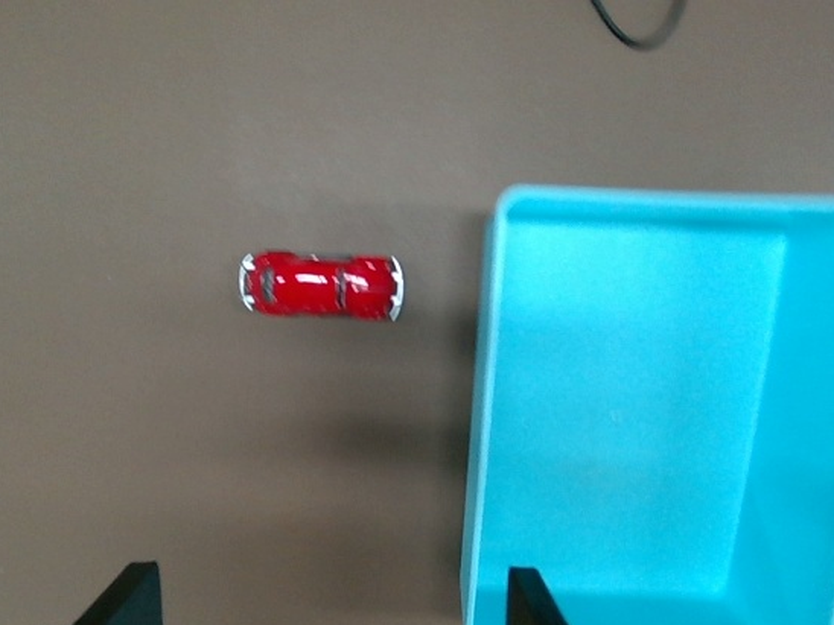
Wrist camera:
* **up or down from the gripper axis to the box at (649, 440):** down
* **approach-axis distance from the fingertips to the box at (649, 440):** 29.1 cm
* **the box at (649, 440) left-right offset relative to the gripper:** 22.5 cm right
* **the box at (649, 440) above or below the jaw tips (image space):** above
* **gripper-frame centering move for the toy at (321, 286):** 2.5 cm left and 8.6 cm up
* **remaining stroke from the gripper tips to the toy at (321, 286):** 24.5 cm
